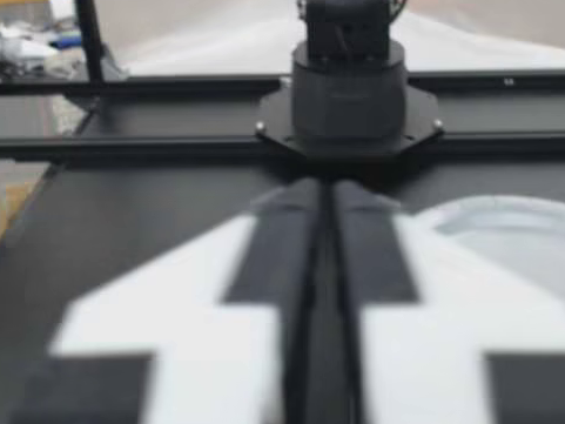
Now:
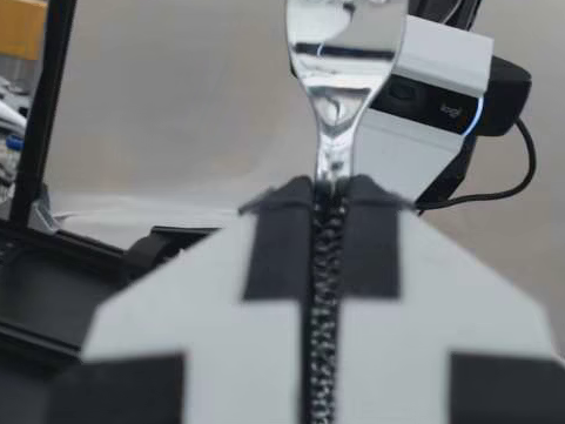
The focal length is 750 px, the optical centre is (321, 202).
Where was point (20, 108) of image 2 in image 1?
[49, 42]
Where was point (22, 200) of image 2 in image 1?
[93, 60]
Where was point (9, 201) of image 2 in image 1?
[84, 66]
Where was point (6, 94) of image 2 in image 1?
[32, 35]
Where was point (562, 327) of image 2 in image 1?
[552, 22]
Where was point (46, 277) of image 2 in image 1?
[134, 110]
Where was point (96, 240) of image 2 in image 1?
[159, 75]
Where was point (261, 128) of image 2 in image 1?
out of view
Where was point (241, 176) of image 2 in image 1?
out of view
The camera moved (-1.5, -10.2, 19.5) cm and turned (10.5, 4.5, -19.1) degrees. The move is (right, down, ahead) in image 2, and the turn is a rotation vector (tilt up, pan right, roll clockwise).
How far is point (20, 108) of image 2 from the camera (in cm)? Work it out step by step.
Same point in image 1: (49, 42)
Lens distortion: small
With the camera's turn undone = (49, 42) rotated by (-10.5, -4.5, 19.1) degrees = (37, 88)
Parallax in y = 88 - 108 = -20 px
Pixels from centre = 88 - 202 = -114 px
Depth = (focal length · move down - pixels from centre · move ahead) / parallax = (750 · (-10.2) - (-114) · 19.5) / (-20) = (-7650 - (-2223)) / (-20) = -5427 / (-20) = 271.4 cm
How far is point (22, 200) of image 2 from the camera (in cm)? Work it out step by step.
Same point in image 1: (93, 60)
Lens distortion: small
With the camera's turn undone = (93, 60) rotated by (-10.5, -4.5, 19.1) degrees = (72, 119)
Parallax in y = 119 - 200 = -81 px
Pixels from centre = 119 - 202 = -83 px
Depth = (focal length · move down - pixels from centre · move ahead) / parallax = (750 · (-10.2) - (-83) · 19.5) / (-81) = (-7650 - (-1618.5)) / (-81) = -6031.5 / (-81) = 74.5 cm
